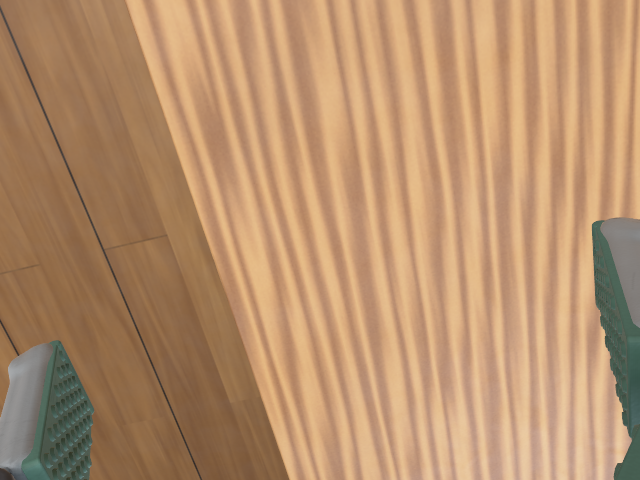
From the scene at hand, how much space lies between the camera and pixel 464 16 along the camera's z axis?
0.33 metres

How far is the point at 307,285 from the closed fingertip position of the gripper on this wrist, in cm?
24.1

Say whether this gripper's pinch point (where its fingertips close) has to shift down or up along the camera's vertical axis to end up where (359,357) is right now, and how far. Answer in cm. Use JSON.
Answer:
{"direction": "down", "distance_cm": 6.3}

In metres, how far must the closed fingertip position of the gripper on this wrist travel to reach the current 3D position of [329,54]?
0.22

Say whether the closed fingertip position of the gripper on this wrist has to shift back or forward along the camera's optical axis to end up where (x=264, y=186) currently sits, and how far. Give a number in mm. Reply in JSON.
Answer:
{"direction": "forward", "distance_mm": 212}

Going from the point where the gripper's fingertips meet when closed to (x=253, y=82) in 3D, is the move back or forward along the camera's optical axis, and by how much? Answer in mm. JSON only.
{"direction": "forward", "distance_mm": 186}

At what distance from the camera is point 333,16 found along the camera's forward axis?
12.97 inches

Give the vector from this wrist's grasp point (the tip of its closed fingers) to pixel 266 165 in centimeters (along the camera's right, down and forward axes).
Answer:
(-3.5, -6.7, 20.6)

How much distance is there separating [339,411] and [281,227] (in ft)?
0.51

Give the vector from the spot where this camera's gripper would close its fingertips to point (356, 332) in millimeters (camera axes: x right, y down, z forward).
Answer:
(24, 44, 257)

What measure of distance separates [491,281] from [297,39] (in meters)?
0.20

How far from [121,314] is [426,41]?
3.629ft

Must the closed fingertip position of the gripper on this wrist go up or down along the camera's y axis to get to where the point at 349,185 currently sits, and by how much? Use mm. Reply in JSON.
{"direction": "up", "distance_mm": 55}

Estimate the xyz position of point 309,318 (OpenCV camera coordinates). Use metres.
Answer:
(-0.007, 0.054, 0.408)

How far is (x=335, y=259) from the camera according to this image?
1.280 feet

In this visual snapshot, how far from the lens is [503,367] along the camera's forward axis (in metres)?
0.43

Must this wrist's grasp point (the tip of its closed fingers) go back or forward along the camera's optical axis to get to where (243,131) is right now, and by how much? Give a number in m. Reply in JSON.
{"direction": "forward", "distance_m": 0.197}

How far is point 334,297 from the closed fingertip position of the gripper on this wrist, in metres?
0.25

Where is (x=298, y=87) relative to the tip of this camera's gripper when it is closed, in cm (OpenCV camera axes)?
(-1.5, -11.1, 18.8)

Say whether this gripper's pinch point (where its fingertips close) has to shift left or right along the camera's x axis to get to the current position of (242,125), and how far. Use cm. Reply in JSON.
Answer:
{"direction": "left", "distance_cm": 4.8}
